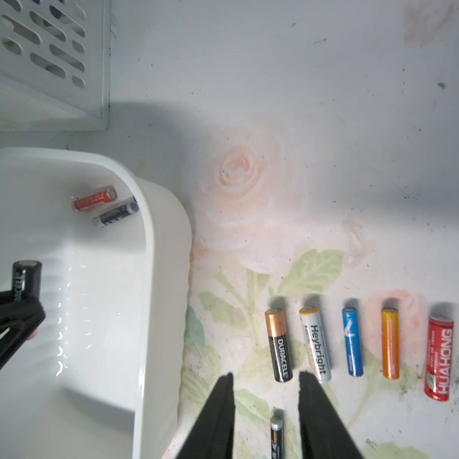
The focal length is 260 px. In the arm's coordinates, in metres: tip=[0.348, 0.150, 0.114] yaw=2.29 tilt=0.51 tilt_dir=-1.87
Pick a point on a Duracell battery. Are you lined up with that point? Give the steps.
Duracell battery: at (275, 314)
Going straight down, the gripper lands at: (297, 303)
Offset right in the image ≈ -0.015 m
Offset up in the image ≈ -0.007 m
Image right, in the arm's axes = (cos(yaw), sin(yaw)) = (cos(2.29), sin(2.29)) = (-0.659, 0.752)
Image up, in the arm's axes = (-sin(yaw), cos(yaw)) = (-0.752, -0.659)
Move = offset right × image right + offset up × image up = -0.015 × (-0.659, 0.752) + (-0.007) × (-0.752, -0.659) = (0.015, -0.007) m
Goal = tip + move = (0.348, 0.150) + (0.015, -0.007) = (0.363, 0.143) m
Distance to move = √(0.015² + (-0.007)²) = 0.017 m
Lined up (within 0.02 m)? 0.017 < 0.02, so yes
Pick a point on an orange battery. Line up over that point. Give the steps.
Orange battery: at (390, 316)
Going straight down, the gripper lands at: (297, 303)
Offset right in the image ≈ 0.061 m
Offset up in the image ≈ -0.002 m
Image right, in the arm's axes = (cos(yaw), sin(yaw)) = (cos(2.29), sin(2.29)) = (-0.659, 0.752)
Image up, in the arm's axes = (-sin(yaw), cos(yaw)) = (-0.752, -0.659)
Move = offset right × image right + offset up × image up = 0.061 × (-0.659, 0.752) + (-0.002) × (-0.752, -0.659) = (-0.039, 0.047) m
Goal = tip + move = (0.348, 0.150) + (-0.039, 0.047) = (0.309, 0.197) m
Distance to move = √((-0.039)² + 0.047²) = 0.061 m
Lined up to begin with (within 0.02 m)? 0.061 ≥ 0.02, so no
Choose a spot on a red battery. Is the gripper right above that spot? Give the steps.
Red battery: at (441, 326)
Going straight down, the gripper lands at: (297, 303)
Offset right in the image ≈ 0.090 m
Offset up in the image ≈ -0.003 m
Image right, in the arm's axes = (cos(yaw), sin(yaw)) = (cos(2.29), sin(2.29)) = (-0.659, 0.752)
Image up, in the arm's axes = (-sin(yaw), cos(yaw)) = (-0.752, -0.659)
Move = offset right × image right + offset up × image up = 0.090 × (-0.659, 0.752) + (-0.003) × (-0.752, -0.659) = (-0.057, 0.070) m
Goal = tip + move = (0.348, 0.150) + (-0.057, 0.070) = (0.291, 0.220) m
Distance to move = √((-0.057)² + 0.070²) = 0.090 m
Lined up (within 0.02 m)? 0.090 ≥ 0.02, so no
